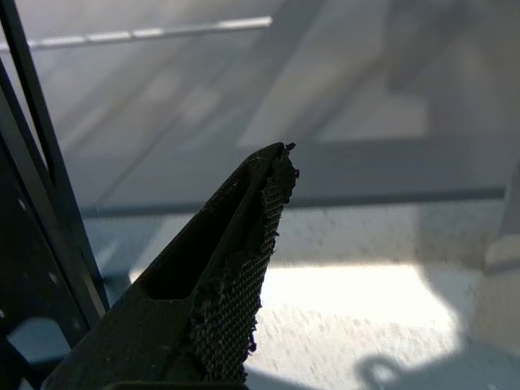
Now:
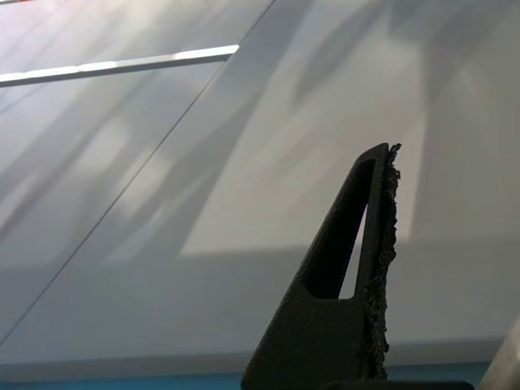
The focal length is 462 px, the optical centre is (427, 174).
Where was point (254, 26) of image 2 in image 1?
[283, 6]
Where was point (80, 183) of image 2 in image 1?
[147, 107]
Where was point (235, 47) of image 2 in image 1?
[269, 19]
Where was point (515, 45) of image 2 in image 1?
[506, 20]
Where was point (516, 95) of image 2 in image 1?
[505, 52]
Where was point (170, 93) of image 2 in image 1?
[215, 50]
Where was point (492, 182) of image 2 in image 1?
[482, 104]
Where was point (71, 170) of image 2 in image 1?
[138, 99]
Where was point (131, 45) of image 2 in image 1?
[174, 18]
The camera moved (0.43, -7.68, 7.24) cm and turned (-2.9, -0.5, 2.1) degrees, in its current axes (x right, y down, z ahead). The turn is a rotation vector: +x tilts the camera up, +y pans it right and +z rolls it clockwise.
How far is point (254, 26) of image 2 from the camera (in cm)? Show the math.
Same point in image 1: (283, 6)
Lens distortion: small
Corrected for the turn = (283, 6) rotated by (2.9, 0.5, -2.1) degrees = (278, -15)
Disparity in y = -15 - 26 = -41 px
Pixels from centre = -15 - 174 = -189 px
Depth = (focal length · move down - pixels from centre · move ahead) / disparity = (462 · (-7.68) - (-189) · 7.24) / (-41) = (-3548.16 - (-1368.36)) / (-41) = -2179.8 / (-41) = 53.2 cm
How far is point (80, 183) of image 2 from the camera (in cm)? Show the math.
Same point in image 1: (147, 107)
Lens distortion: small
Corrected for the turn = (147, 107) rotated by (2.9, 0.5, -2.1) degrees = (148, 94)
Disparity in y = 94 - 183 = -89 px
Pixels from centre = 94 - 174 = -80 px
Depth = (focal length · move down - pixels from centre · move ahead) / disparity = (462 · (-7.68) - (-80) · 7.24) / (-89) = (-3548.16 - (-579.2)) / (-89) = -2968.96 / (-89) = 33.4 cm
